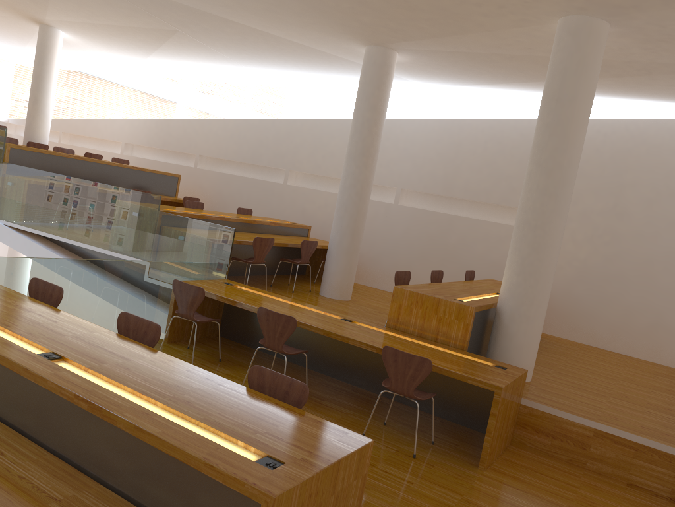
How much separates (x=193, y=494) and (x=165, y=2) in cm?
735

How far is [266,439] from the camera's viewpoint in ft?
8.00

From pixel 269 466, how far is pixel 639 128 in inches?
282

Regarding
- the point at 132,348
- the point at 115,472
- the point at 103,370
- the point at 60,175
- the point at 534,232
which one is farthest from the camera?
the point at 60,175

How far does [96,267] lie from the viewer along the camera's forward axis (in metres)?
4.95

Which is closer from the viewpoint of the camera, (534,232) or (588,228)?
(534,232)

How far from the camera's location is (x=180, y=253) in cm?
650

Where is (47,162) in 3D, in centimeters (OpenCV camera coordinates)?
(-417, -131, 840)

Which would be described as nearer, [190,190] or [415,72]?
[415,72]

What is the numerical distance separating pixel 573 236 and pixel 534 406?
3978mm

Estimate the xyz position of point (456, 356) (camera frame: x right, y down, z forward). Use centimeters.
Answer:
(94, 82, 462)

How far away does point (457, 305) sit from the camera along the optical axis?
16.3 ft

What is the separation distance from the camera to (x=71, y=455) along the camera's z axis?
257cm

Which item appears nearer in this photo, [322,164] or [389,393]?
[389,393]

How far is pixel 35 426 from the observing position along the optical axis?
270cm

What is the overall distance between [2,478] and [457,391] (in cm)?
346

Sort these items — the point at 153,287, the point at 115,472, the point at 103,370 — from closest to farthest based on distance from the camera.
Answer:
the point at 115,472
the point at 103,370
the point at 153,287

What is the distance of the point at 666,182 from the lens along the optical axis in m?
7.38

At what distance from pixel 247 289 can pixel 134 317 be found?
88.2 inches

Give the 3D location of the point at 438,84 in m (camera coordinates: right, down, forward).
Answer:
(1.50, -2.51, 8.68)

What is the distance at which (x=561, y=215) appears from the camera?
505 cm

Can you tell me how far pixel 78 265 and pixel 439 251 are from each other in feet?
18.0

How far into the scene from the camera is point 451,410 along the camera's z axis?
16.1ft
